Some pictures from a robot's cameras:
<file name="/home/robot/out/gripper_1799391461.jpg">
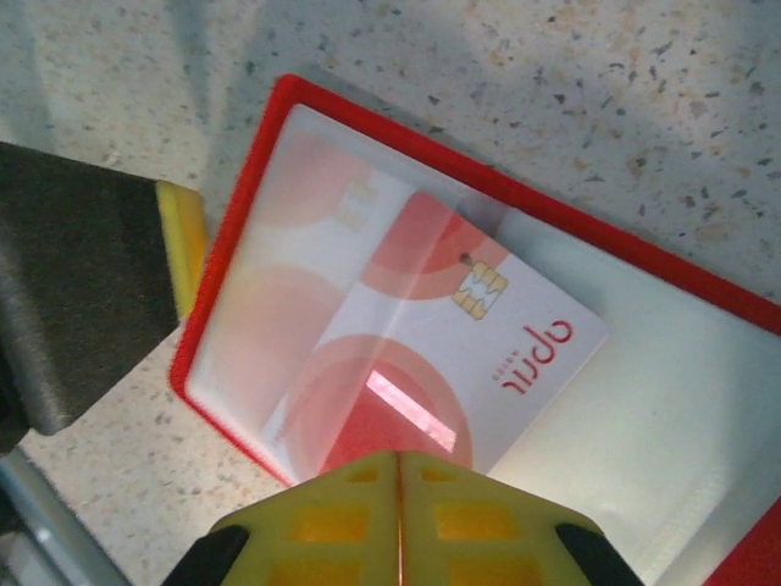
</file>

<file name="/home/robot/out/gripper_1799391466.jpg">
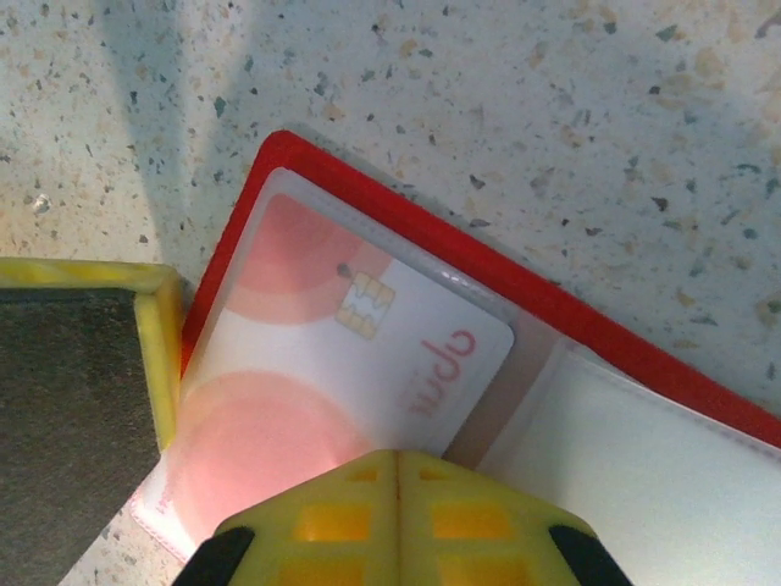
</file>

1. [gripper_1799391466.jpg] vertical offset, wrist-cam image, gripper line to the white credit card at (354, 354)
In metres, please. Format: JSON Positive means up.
{"up_m": 0.018}
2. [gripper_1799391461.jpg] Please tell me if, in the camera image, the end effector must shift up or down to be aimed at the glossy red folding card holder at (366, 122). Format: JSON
{"estimate": "up"}
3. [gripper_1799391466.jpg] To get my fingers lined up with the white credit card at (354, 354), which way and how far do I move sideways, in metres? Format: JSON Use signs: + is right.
{"right_m": -0.009}
